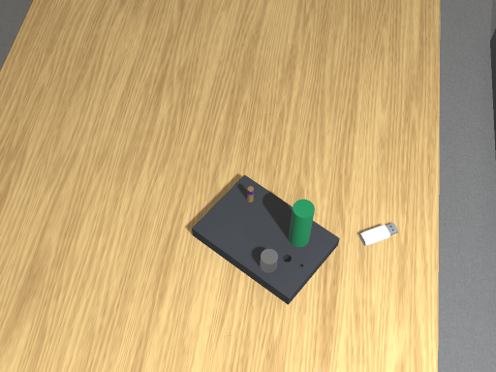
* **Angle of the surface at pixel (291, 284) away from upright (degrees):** 90
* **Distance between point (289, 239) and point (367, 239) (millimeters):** 92
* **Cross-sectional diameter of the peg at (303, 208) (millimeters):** 23
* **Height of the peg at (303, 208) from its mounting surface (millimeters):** 64
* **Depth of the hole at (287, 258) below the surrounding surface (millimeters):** 11
